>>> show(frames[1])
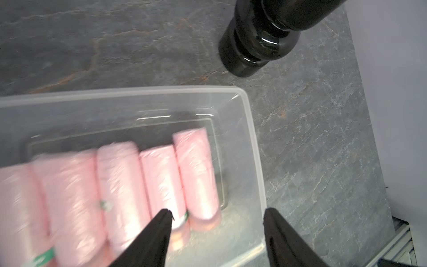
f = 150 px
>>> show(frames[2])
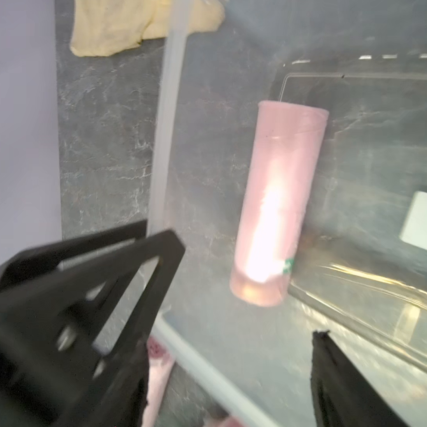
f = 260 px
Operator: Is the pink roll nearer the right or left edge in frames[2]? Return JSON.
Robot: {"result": "right"}
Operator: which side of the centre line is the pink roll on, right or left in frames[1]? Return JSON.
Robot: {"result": "left"}
